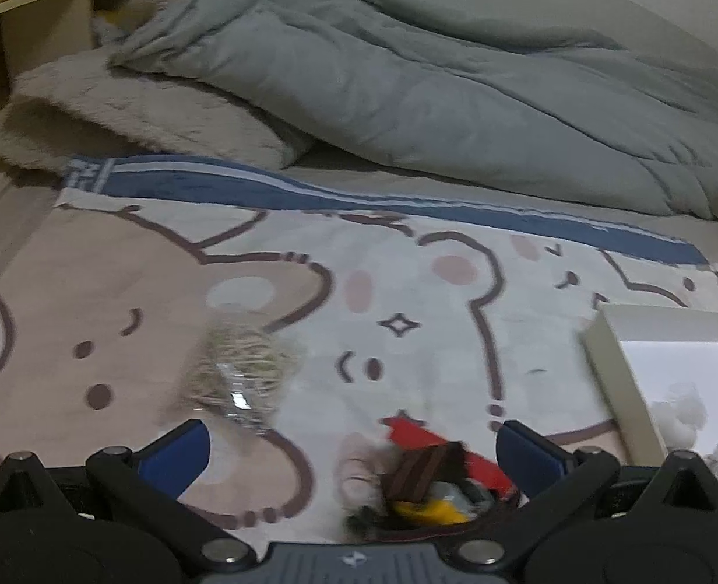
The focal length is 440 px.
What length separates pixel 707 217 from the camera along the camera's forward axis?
2.374 ft

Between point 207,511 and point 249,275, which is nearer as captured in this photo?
point 207,511

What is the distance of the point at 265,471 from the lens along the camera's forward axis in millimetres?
290

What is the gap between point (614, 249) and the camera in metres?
0.54

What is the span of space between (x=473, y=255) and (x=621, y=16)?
3.497ft

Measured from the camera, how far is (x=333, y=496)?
0.927 feet

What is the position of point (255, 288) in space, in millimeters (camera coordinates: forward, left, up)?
(421, 102, 4)

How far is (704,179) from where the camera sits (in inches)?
26.17

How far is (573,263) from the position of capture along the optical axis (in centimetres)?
48.8

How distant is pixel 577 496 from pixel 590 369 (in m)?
0.37

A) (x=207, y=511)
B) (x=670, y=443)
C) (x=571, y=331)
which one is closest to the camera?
(x=207, y=511)

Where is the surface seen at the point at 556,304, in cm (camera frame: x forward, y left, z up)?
(44.4, -21.7, -1.1)

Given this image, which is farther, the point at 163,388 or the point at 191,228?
the point at 191,228

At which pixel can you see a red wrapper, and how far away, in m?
(412,433), 0.275 m

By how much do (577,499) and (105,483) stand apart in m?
0.10

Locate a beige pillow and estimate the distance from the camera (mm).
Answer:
(143, 112), 473 mm

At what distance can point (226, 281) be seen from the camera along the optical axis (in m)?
0.42

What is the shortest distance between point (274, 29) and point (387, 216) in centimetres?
32.4

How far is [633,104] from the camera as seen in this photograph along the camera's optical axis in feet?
2.24
